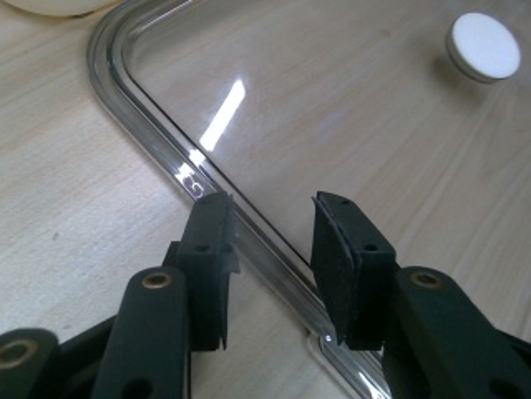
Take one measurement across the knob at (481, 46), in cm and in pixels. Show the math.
Real size ≈ 3.7 cm
Opposite edges: (455, 20), (510, 76)
Size in the image = √((510 − 455)² + (76 − 20)²) = 78 px
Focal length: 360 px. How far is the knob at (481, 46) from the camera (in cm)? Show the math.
Distance from the camera = focal length × real size / size in the image = 360 × 3.7 / 78 = 17.1 cm
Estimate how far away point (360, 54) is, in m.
0.17
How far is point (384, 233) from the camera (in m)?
0.14
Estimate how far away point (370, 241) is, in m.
0.07
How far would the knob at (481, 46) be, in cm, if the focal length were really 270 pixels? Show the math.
Distance from the camera = focal length × real size / size in the image = 270 × 3.7 / 78 = 12.8 cm
